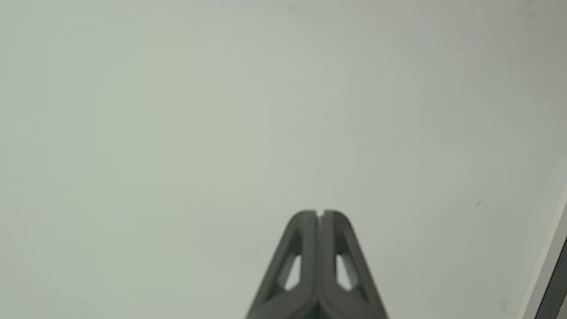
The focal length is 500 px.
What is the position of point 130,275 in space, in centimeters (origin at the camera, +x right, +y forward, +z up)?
(-23.6, 77.2, -18.1)

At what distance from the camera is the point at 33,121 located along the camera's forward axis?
66.8 centimetres

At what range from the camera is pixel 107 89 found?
2.130 ft

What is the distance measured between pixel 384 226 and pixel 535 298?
300 millimetres

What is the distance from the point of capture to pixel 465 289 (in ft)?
2.547

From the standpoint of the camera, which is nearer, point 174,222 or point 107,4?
point 107,4

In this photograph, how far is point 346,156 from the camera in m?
0.681

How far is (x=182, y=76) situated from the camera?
2.100 feet

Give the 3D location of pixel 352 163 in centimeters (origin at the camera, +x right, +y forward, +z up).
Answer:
(9.7, 68.5, -0.5)

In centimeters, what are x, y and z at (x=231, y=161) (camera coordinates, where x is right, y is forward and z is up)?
(-7.1, 68.8, -0.3)

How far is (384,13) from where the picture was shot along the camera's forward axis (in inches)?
23.62

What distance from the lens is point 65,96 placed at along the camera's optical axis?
0.653 metres

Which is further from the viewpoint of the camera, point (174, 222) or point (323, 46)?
point (174, 222)

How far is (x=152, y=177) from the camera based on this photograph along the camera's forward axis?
0.701m

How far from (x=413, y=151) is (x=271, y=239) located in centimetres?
24.8

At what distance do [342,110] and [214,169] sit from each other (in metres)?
0.195

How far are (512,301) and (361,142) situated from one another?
0.400 m

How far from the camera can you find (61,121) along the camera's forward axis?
0.667 metres

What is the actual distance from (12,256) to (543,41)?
807 millimetres

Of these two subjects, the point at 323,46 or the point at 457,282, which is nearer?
the point at 323,46

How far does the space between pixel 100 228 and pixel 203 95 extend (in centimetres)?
26.1
